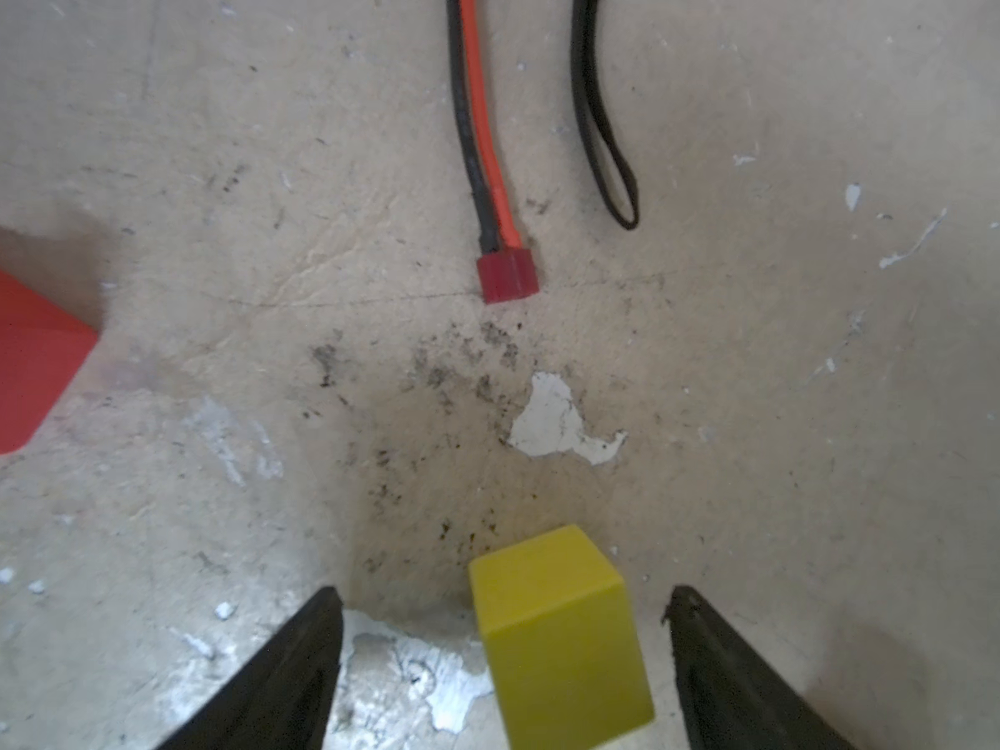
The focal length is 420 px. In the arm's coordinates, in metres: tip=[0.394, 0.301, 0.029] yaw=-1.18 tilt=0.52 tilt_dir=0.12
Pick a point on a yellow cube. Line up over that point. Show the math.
Yellow cube: pixel (555, 635)
Going straight down, the gripper lands at: (500, 614)
Gap right in the picture ≈ 0.010 m
Gap up in the picture ≈ 0.000 m
Picture right, in the arm's axes = (cos(yaw), sin(yaw)) = (cos(-1.18), sin(-1.18)) = (0.381, -0.925)
Picture up, in the arm's axes = (-sin(yaw), cos(yaw)) = (0.925, 0.381)
Move = gap right × picture right + gap up × picture up = 0.010 × (0.381, -0.925) + 0.000 × (0.925, 0.381) = (0.004, -0.009) m
Goal = tip + move = (0.394, 0.301) + (0.004, -0.009) = (0.398, 0.292) m
Length of the move = √(0.004² + (-0.009)²) = 0.010 m
Already lined up (within 0.02 m)? 0.010 < 0.02, so yes
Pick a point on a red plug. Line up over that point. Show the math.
Red plug: pixel (508, 276)
Going straight down, the gripper lands at: (500, 614)
Gap right in the picture ≈ 0.004 m
Gap up in the picture ≈ 0.072 m
Picture right, in the arm's axes = (cos(yaw), sin(yaw)) = (cos(-1.18), sin(-1.18)) = (0.381, -0.925)
Picture up, in the arm's axes = (-sin(yaw), cos(yaw)) = (0.925, 0.381)
Move = gap right × picture right + gap up × picture up = 0.004 × (0.381, -0.925) + 0.072 × (0.925, 0.381) = (0.068, 0.024) m
Goal = tip + move = (0.394, 0.301) + (0.068, 0.024) = (0.462, 0.325) m
Length of the move = √(0.068² + 0.024²) = 0.072 m
Already lined up (within 0.02 m)? 0.072 ≥ 0.02, so no
